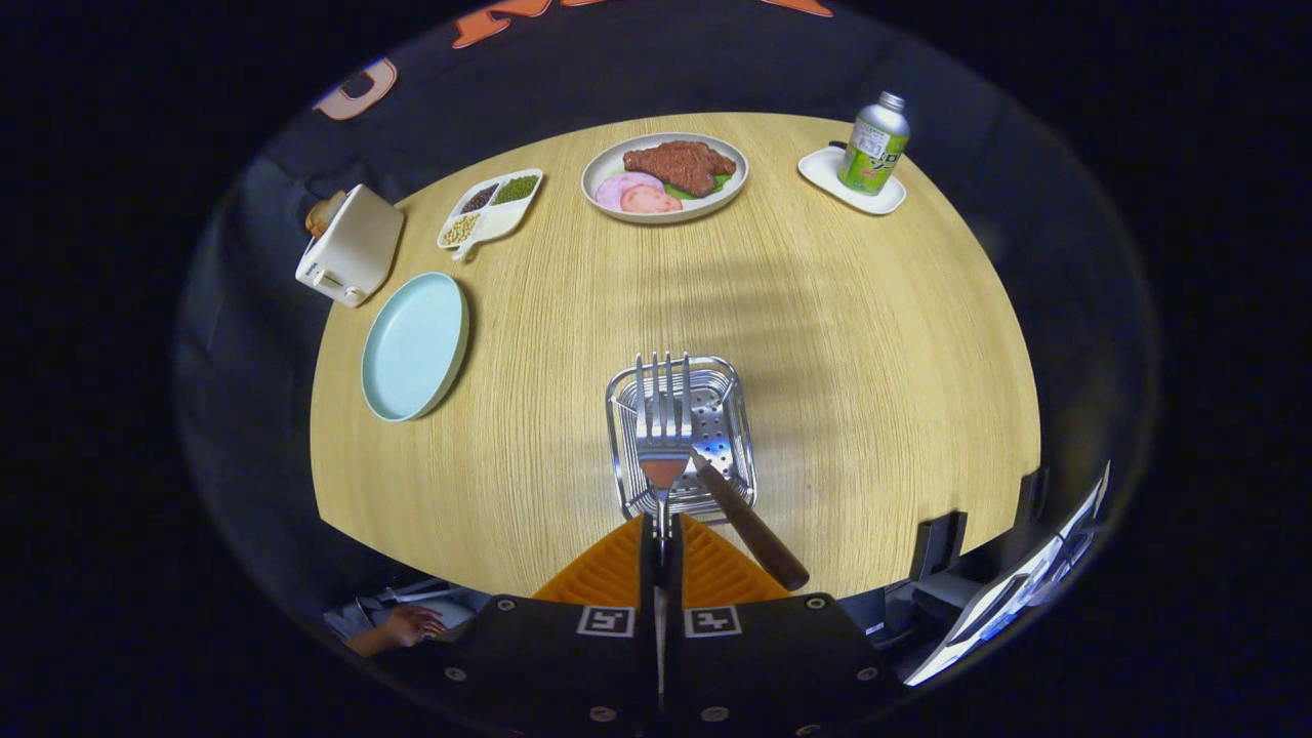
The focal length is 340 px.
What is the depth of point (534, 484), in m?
0.281
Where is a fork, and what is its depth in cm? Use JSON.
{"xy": [662, 442], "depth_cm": 15.8}
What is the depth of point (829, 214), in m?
0.304
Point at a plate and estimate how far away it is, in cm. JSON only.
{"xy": [416, 339], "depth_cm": 33.8}
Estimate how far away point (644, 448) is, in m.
0.155
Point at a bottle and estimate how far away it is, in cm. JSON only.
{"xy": [863, 165], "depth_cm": 25.7}
